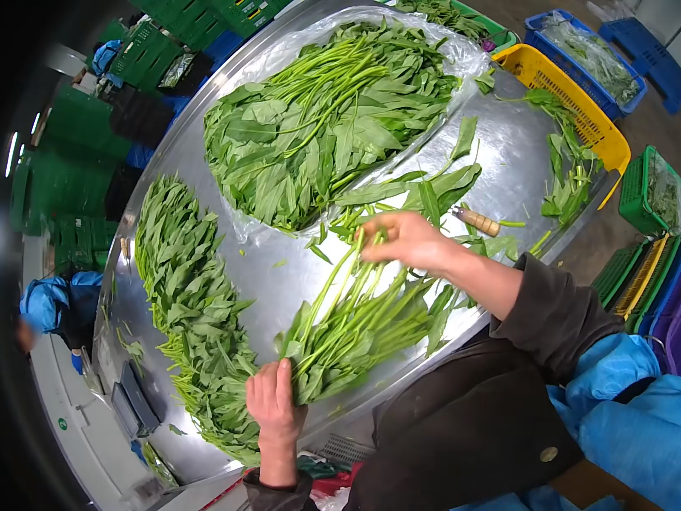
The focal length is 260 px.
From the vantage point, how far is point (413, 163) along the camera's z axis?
501mm

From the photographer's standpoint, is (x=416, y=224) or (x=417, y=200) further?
(x=417, y=200)

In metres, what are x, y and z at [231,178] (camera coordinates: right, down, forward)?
(-0.214, -0.144, 0.460)

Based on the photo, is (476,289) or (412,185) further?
(412,185)

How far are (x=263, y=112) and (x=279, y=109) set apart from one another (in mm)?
34

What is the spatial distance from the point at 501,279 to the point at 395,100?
0.422 metres

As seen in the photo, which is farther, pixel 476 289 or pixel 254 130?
pixel 254 130

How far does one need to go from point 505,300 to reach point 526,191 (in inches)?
11.89

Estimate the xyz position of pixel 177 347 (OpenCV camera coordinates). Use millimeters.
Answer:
(-521, 275, 668)

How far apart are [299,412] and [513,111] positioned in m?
0.704

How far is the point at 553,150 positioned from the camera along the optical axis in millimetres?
380

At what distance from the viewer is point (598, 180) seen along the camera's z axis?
1.159ft

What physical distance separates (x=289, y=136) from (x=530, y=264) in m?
0.450

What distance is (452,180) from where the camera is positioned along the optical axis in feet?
1.510

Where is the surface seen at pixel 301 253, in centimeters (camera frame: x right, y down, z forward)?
(-8.2, -0.5, 55.7)

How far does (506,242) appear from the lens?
0.426 m

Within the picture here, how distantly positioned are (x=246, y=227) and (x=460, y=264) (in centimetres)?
45.9

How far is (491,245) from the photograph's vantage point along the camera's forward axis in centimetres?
43.5

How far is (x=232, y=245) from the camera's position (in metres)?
0.636

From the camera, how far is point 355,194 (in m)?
0.502

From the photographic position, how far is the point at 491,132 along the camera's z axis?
443 millimetres
